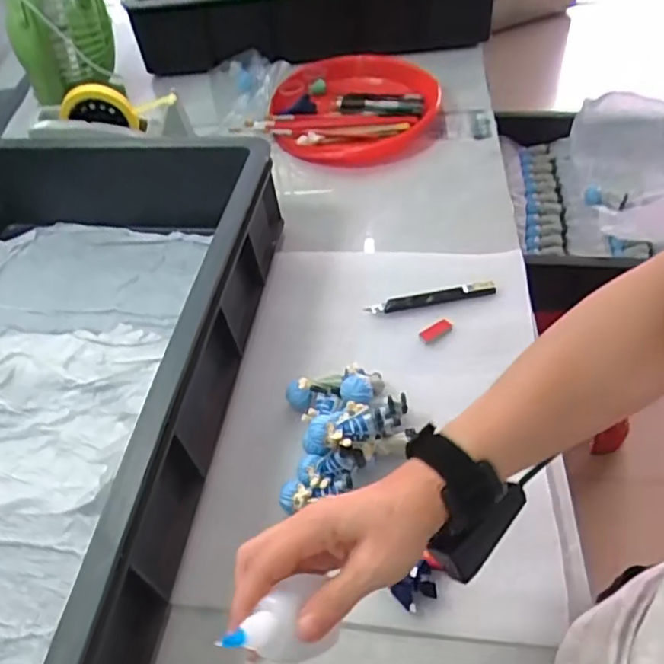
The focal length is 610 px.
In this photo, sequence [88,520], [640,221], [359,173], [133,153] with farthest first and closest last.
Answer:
[640,221]
[359,173]
[133,153]
[88,520]

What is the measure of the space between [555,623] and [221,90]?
0.927 meters

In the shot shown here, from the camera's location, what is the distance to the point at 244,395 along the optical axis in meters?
0.598

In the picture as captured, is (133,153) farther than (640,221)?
No

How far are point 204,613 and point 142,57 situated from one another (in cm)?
92.0

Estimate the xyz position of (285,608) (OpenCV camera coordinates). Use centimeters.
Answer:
(-2.4, 14.4, 31.8)

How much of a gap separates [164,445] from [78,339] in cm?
25.9

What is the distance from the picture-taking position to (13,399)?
62.0 centimetres

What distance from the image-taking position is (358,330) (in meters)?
0.647

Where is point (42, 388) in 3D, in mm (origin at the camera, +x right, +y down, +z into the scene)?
(-296, 58, 624)

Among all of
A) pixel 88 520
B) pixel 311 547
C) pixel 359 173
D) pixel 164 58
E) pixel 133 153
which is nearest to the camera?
pixel 311 547

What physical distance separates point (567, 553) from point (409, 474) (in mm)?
203

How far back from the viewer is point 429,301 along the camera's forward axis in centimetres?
65.0

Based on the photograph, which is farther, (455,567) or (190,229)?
(190,229)

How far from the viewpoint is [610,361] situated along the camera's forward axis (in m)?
0.348

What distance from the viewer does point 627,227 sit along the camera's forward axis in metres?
0.905

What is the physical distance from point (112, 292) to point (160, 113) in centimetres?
28.7

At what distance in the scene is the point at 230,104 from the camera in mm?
1008

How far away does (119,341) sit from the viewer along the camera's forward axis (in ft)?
2.160

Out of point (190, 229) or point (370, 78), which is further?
point (370, 78)

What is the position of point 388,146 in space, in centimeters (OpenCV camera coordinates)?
(7.7, -25.3, 83.1)

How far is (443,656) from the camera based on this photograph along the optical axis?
0.445 m

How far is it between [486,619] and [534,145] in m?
0.871
